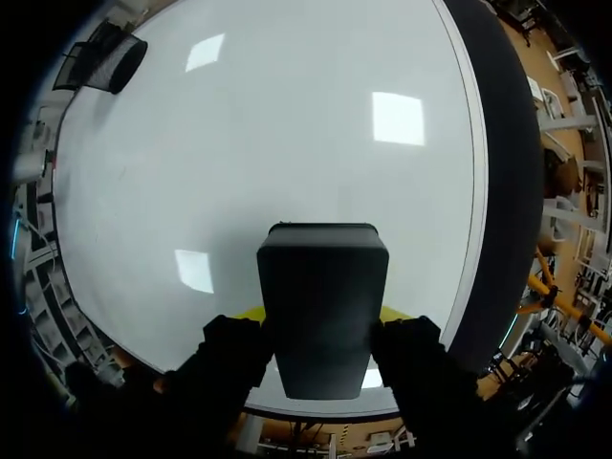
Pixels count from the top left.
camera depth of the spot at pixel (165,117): 11.7 cm
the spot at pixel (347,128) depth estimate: 11.7 cm
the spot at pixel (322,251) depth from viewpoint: 7.1 cm
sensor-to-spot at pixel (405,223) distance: 12.7 cm
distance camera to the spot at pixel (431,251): 13.0 cm
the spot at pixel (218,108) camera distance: 11.6 cm
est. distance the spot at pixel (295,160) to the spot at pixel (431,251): 11.4 cm
